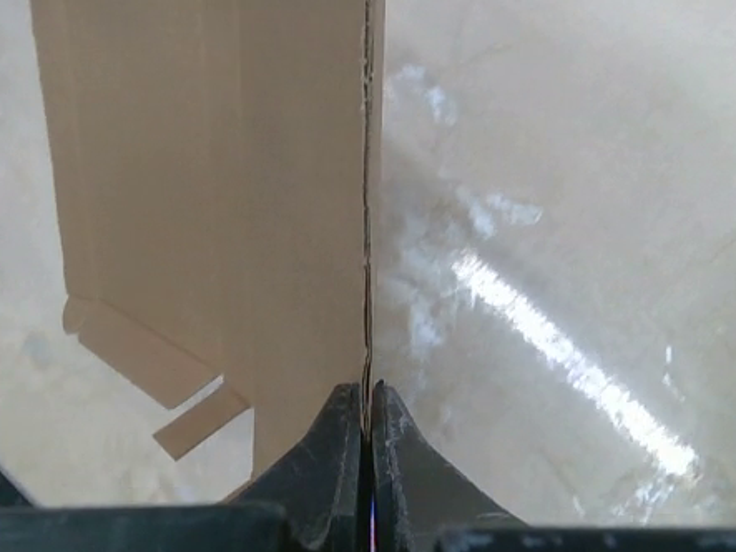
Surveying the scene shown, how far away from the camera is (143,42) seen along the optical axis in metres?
0.28

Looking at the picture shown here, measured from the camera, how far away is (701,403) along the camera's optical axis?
0.36 metres

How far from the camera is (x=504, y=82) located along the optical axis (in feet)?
1.25

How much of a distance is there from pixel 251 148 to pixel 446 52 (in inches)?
7.02

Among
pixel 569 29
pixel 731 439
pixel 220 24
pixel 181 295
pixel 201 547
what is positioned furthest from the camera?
pixel 569 29

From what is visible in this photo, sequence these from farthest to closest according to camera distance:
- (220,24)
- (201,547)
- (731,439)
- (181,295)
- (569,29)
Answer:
(569,29) > (731,439) > (181,295) > (220,24) > (201,547)

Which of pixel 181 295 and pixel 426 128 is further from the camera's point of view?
pixel 426 128

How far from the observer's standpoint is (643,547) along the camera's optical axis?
3.1 centimetres

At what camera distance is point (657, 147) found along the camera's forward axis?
1.212 ft

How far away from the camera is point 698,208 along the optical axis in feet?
1.20

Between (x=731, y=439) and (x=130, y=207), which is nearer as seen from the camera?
(x=130, y=207)

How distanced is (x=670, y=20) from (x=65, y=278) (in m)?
0.39

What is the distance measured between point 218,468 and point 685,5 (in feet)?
1.24

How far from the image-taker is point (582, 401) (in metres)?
0.36

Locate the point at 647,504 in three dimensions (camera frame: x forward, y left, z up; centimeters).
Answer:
(35.5, -15.6, -12.8)

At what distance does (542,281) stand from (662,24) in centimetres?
16.1

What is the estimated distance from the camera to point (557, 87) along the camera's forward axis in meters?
0.38

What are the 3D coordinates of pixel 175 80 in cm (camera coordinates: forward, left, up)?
(27.8, 8.1, 8.2)

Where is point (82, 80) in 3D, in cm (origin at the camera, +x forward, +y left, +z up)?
(32.3, 13.9, 9.5)

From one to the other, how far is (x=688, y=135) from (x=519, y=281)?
125mm

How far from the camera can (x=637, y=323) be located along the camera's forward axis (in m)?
0.36

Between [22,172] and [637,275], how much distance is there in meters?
0.38

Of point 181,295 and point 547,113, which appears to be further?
point 547,113
